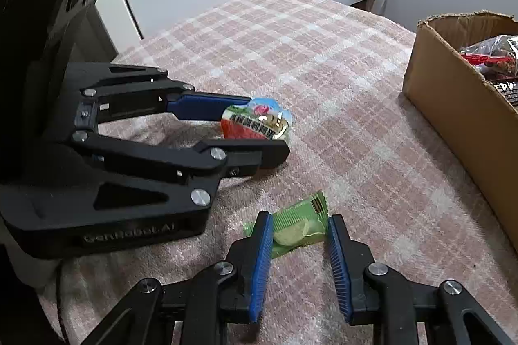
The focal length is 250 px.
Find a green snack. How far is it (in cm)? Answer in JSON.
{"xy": [301, 224], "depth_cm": 12.9}
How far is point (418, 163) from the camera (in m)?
0.15
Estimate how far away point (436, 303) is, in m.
0.06
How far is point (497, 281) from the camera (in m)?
0.10
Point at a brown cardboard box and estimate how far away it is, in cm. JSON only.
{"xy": [462, 101], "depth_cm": 12.0}
